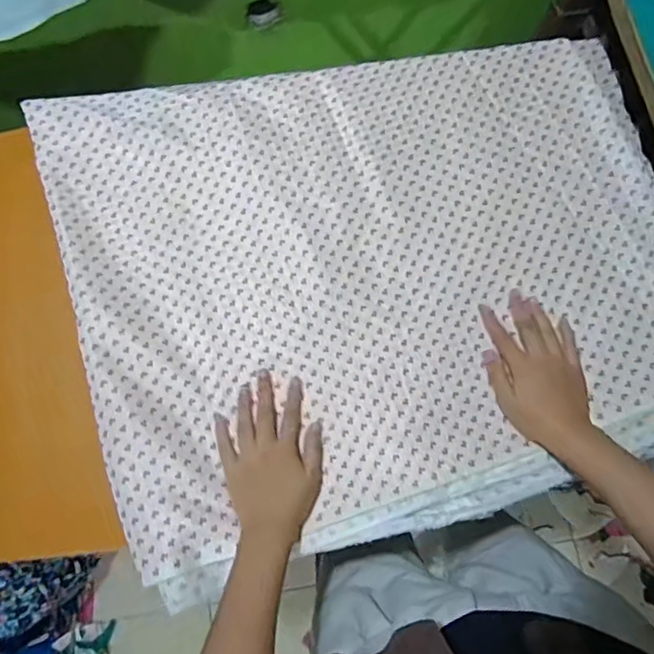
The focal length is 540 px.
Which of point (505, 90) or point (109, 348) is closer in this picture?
point (109, 348)

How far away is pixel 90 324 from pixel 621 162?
22.78 inches

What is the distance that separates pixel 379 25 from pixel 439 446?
81.6 centimetres

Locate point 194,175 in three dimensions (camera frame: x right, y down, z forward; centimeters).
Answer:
(-14.5, -16.8, 59.4)

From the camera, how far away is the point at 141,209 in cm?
59.0

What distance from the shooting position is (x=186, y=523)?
1.683 ft

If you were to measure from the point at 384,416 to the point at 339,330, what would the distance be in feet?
0.322

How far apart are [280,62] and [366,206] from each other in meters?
0.560

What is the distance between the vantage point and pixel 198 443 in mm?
542

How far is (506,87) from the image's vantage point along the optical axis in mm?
609

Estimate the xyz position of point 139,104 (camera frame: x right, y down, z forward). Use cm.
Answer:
(-21.2, -25.3, 61.0)

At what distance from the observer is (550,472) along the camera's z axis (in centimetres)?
53.0

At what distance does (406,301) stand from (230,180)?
232 mm

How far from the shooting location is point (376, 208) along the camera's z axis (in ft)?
1.925

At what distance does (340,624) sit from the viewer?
0.555 m

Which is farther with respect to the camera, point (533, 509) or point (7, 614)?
point (533, 509)

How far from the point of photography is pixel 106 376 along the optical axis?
540 mm

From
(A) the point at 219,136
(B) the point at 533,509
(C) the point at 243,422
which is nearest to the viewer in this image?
(C) the point at 243,422

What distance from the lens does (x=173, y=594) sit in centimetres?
50.1

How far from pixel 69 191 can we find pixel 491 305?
1.532 ft

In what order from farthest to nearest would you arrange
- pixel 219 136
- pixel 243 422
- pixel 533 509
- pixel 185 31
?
pixel 533 509
pixel 185 31
pixel 219 136
pixel 243 422

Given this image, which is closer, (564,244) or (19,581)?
(564,244)

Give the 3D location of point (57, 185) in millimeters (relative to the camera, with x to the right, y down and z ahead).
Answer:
(-291, -155, 587)
